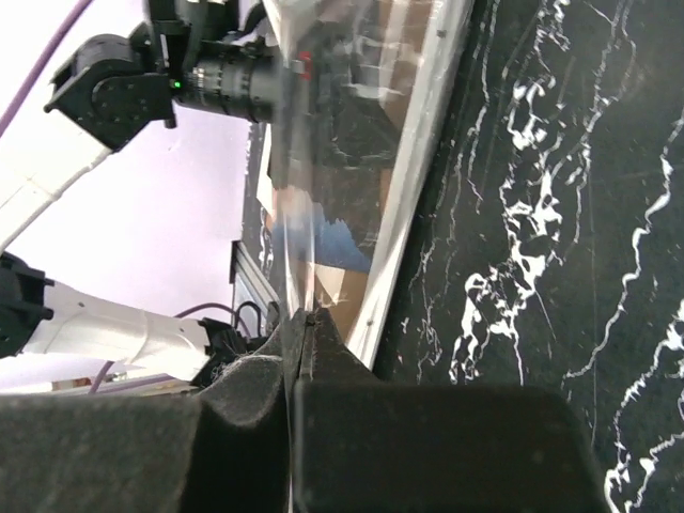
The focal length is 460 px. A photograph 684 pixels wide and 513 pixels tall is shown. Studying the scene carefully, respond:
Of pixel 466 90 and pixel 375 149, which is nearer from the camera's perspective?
pixel 466 90

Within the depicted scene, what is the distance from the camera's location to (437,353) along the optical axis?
0.39m

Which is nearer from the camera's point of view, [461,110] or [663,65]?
[663,65]

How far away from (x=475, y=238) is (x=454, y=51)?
0.442 feet

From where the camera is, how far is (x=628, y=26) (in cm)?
23.9

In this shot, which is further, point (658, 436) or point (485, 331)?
point (485, 331)

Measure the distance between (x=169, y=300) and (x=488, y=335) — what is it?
0.71 metres

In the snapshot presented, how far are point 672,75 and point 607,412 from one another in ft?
0.58

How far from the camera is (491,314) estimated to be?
13.13 inches

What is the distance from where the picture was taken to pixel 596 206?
260 millimetres

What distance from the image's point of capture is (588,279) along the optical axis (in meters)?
0.27

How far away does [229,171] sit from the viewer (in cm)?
82.3

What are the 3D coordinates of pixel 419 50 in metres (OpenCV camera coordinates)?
(0.057, -0.152, 0.344)

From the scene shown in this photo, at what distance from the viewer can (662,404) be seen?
23.5cm

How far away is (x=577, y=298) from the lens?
0.27m

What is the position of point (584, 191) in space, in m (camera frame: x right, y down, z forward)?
(0.138, -0.037, 0.266)

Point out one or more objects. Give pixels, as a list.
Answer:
- clear pane (320, 160)

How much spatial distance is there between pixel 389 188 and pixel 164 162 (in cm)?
51.3
